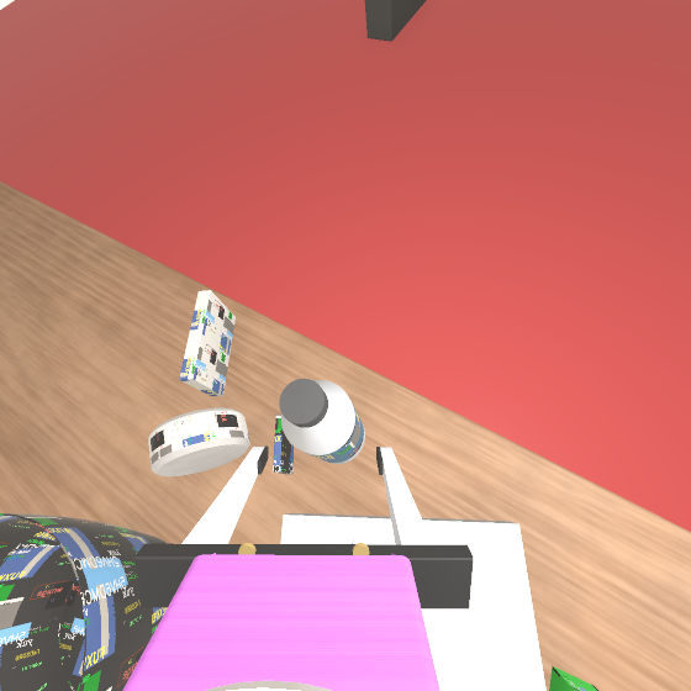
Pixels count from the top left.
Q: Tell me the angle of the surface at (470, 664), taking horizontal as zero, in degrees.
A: roughly 0 degrees
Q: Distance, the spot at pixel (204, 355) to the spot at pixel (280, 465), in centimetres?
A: roughly 14 centimetres
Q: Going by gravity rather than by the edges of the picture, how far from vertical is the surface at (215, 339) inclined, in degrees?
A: roughly 0 degrees
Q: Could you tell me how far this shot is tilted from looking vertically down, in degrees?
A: roughly 25 degrees
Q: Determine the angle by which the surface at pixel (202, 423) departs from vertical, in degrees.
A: roughly 58 degrees
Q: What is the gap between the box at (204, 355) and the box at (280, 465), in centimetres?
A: roughly 8 centimetres
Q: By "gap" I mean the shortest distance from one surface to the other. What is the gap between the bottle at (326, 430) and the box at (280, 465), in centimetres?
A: roughly 2 centimetres
